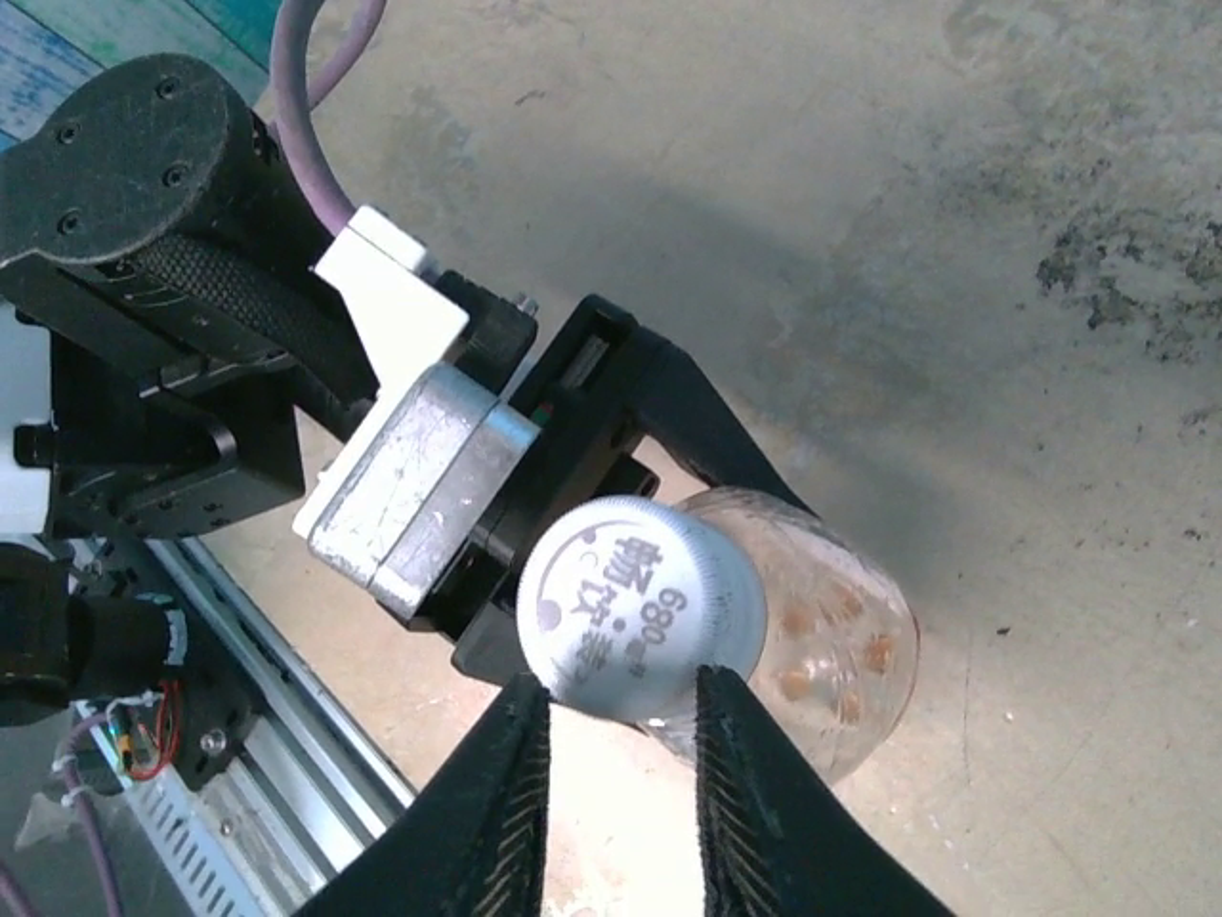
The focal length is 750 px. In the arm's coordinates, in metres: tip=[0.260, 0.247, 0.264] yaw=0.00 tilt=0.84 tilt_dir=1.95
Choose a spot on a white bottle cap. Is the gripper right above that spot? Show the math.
White bottle cap: pixel (640, 612)
Spot straight below the gripper: (627, 708)
Offset right in the picture ≈ 0.002 m
Offset up in the picture ≈ 0.012 m
Picture right, in the arm's axes = (cos(yaw), sin(yaw)) = (cos(0.00), sin(0.00)) = (1.000, 0.000)
Picture up, in the arm's axes = (-sin(yaw), cos(yaw)) = (0.000, 1.000)
Move = offset right * picture right + offset up * picture up = 0.002 * (1.000, 0.000) + 0.012 * (0.000, 1.000) = (0.002, 0.012) m
Goal = tip + move = (0.260, 0.247) + (0.002, 0.012) = (0.262, 0.259) m
Distance to move = sqrt(0.002^2 + 0.012^2) = 0.012 m
Lined up (within 0.02 m)? 0.012 < 0.02, so yes
